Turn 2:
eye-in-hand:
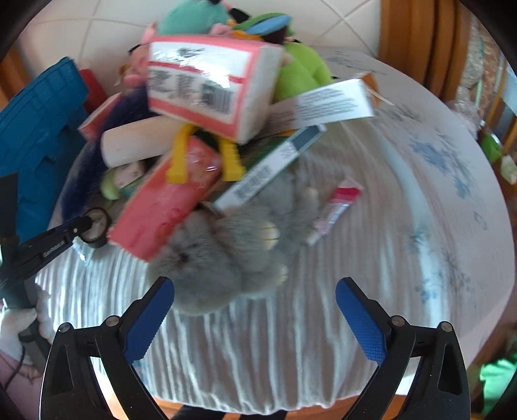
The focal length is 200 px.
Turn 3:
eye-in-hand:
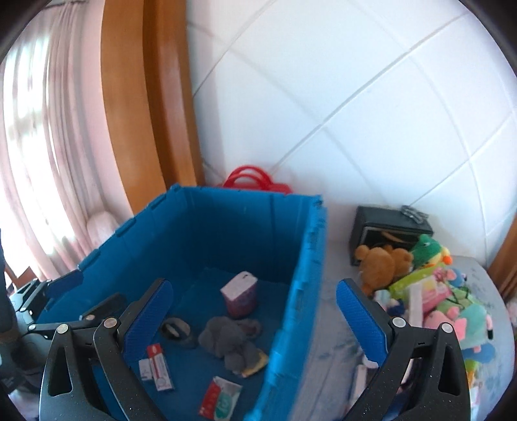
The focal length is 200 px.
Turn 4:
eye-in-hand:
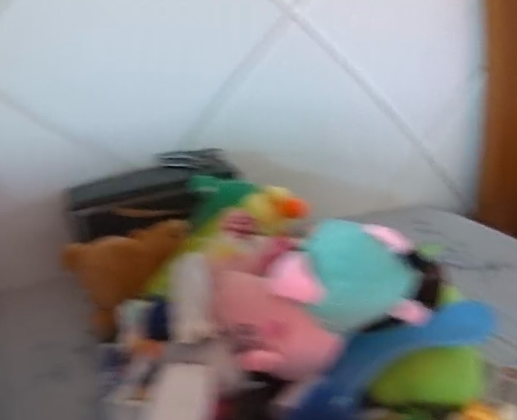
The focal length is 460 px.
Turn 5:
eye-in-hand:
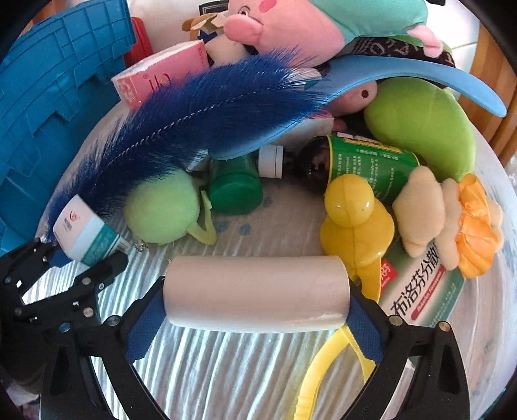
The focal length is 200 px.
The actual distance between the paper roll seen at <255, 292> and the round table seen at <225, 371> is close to 0.063 meters.
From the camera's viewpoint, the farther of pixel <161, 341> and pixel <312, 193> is pixel <312, 193>.
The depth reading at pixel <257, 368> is 0.096 meters.
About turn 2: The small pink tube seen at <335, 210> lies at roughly 0.177 meters from the camera.
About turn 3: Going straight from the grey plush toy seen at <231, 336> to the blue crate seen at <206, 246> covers 0.305 meters.
